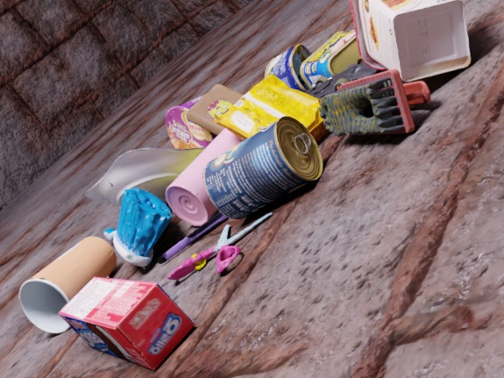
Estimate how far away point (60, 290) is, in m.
0.994
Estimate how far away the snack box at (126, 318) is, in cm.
78.7
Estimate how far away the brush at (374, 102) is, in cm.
83.9
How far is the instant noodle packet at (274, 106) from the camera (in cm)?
98.7
